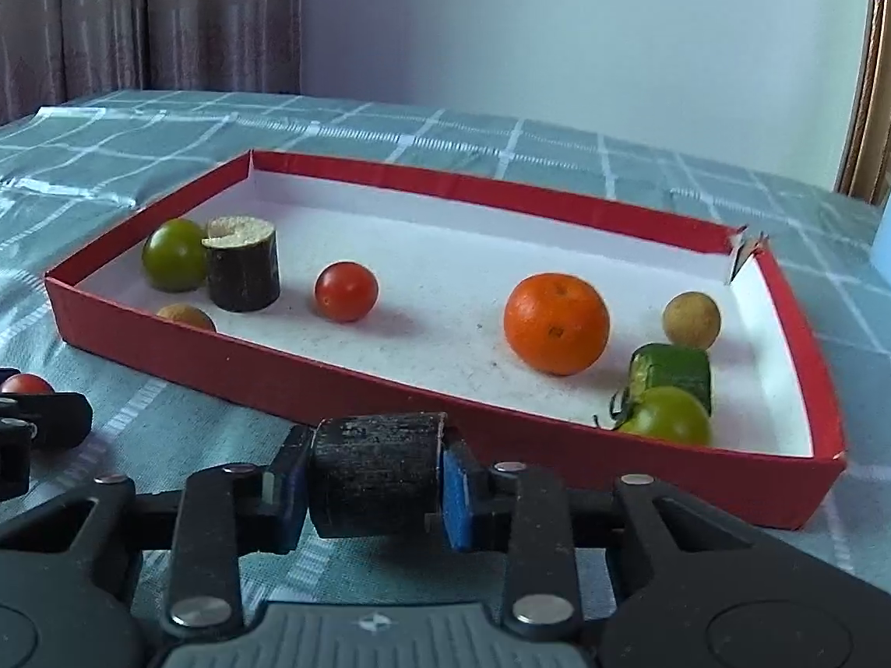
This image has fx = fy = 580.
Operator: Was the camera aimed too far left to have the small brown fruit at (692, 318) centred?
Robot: yes
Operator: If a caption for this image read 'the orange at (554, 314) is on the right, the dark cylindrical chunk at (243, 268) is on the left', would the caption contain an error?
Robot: no
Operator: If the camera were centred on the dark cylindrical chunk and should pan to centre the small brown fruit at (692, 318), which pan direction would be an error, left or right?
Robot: left
